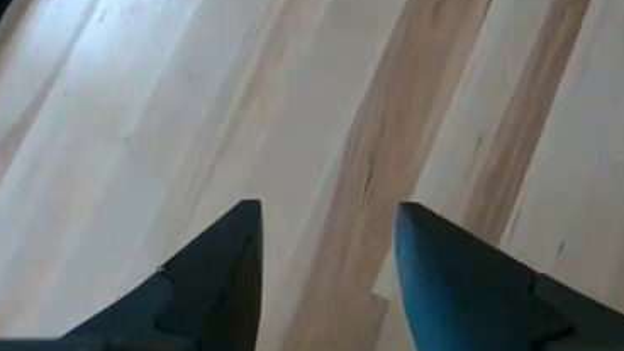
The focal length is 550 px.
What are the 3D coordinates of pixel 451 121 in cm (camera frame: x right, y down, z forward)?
(6.8, -2.7, 27.1)

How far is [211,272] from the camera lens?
7.4cm

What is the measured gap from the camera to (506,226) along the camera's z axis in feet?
0.819

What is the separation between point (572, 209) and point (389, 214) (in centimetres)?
8.0

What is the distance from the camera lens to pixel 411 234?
0.319 feet

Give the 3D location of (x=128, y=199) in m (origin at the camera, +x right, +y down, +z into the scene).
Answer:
(-0.112, 0.014, 0.329)

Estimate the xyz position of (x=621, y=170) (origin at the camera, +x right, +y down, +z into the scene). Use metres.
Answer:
(0.132, -0.003, 0.239)

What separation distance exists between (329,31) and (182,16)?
0.109 metres

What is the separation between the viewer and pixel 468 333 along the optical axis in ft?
0.254

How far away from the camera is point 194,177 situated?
317mm

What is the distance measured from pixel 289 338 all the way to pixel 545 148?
0.489 ft

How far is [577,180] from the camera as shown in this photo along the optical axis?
0.801ft

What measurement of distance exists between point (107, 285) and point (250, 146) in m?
0.116

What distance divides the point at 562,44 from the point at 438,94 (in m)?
0.061

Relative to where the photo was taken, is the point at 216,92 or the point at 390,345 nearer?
the point at 390,345

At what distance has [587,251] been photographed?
0.774 feet

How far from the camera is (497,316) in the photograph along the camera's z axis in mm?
69

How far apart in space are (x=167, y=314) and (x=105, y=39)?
35.7 centimetres

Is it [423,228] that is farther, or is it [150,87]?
[150,87]

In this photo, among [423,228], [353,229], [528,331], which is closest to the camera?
[528,331]

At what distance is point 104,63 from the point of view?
0.369 m

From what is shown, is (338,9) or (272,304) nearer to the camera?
(272,304)

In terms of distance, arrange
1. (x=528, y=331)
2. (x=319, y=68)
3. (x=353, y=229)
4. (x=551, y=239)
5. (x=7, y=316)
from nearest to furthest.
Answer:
(x=528, y=331) → (x=551, y=239) → (x=353, y=229) → (x=319, y=68) → (x=7, y=316)
